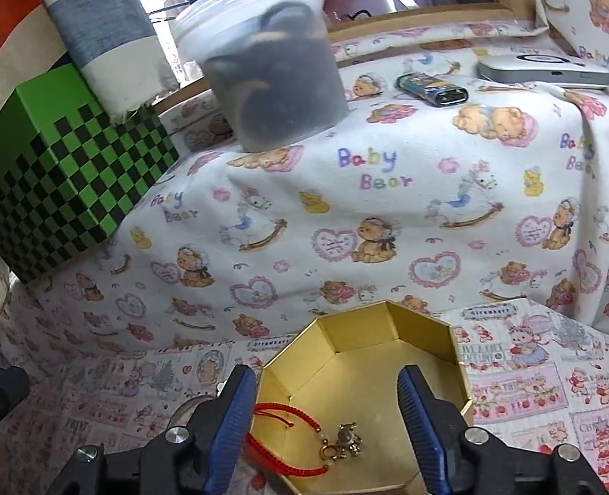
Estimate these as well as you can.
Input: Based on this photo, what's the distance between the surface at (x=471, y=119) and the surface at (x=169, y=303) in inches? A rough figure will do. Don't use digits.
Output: Ten inches.
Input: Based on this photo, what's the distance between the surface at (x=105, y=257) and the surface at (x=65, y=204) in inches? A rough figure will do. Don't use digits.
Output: Three inches.
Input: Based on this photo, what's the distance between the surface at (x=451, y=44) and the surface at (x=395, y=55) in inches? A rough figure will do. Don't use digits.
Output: Two inches.
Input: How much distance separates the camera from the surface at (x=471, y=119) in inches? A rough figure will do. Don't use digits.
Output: Six inches.
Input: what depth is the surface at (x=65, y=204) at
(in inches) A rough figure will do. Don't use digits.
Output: Seven inches.
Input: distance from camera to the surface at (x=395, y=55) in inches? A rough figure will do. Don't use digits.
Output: Nine inches.
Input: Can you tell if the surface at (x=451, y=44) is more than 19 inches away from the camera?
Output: No.
